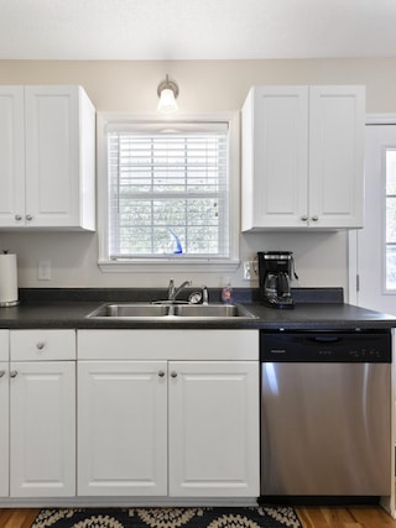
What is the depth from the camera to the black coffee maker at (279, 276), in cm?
224.8
